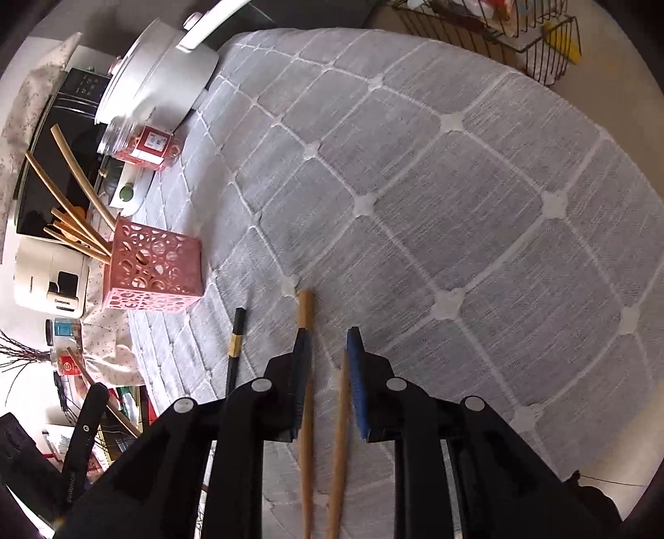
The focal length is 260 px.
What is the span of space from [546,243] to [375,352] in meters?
0.102

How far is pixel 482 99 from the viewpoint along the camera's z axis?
101mm

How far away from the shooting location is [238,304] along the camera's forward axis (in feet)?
0.656

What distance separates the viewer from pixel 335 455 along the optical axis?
130mm

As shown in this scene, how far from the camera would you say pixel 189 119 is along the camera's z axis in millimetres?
341

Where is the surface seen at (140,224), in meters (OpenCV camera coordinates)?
(-0.180, -0.047, 0.194)

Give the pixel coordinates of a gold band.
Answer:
(235,344)

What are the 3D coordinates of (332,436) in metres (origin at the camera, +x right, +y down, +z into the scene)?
(0.003, 0.100, 0.135)

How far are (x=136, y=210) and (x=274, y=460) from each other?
54.1cm

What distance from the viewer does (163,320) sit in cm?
29.9

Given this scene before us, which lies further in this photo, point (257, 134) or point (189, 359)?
point (189, 359)

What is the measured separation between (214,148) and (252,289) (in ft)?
0.649

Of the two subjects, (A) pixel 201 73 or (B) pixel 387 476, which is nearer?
(B) pixel 387 476

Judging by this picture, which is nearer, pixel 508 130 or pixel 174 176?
pixel 508 130

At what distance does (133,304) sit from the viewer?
0.207 m

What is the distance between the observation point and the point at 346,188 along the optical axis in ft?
0.495

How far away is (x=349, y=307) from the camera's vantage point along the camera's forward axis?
141 mm

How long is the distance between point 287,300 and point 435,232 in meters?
0.103
